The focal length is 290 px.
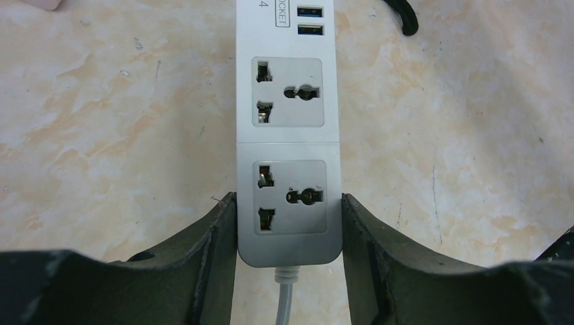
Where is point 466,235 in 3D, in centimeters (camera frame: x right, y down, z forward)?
(15.2, 6.4, 25.1)

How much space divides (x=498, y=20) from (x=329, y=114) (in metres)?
0.313

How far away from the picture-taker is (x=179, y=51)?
0.733ft

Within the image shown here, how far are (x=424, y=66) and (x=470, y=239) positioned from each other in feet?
0.541

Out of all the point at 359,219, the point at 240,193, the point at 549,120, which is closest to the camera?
the point at 359,219

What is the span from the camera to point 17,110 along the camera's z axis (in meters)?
0.187

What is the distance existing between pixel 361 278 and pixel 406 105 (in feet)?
0.666

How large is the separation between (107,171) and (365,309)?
0.592 feet

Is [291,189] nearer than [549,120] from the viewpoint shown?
Yes

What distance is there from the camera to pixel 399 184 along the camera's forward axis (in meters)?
0.246

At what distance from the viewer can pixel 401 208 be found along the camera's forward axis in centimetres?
24.1

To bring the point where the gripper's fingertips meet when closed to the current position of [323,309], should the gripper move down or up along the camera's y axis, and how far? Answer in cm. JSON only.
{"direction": "down", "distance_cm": 8.6}

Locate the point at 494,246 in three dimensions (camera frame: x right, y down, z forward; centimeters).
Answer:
(17.9, 7.5, 25.6)

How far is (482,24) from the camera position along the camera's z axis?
0.315 m

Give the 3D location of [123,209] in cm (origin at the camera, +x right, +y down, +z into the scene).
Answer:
(-11.0, 3.1, 19.0)

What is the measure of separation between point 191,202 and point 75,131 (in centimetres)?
9.0

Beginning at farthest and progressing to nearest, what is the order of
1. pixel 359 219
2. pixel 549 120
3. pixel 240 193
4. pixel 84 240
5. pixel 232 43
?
pixel 549 120 → pixel 232 43 → pixel 84 240 → pixel 240 193 → pixel 359 219

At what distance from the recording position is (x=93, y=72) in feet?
0.670

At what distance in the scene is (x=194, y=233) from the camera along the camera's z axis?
0.304 ft

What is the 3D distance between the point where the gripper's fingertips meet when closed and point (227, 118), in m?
0.101

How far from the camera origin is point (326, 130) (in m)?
0.137

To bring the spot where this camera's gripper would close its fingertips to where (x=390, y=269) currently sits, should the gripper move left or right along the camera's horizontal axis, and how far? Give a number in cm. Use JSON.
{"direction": "right", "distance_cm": 2.5}

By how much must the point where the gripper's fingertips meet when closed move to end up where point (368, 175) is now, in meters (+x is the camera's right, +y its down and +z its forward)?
(0.063, -0.008, 0.091)

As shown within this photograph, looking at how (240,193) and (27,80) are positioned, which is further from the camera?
(27,80)

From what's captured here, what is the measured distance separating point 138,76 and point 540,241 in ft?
1.230

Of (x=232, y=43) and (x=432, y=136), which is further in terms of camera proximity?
(x=432, y=136)

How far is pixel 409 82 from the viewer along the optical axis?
0.272 meters
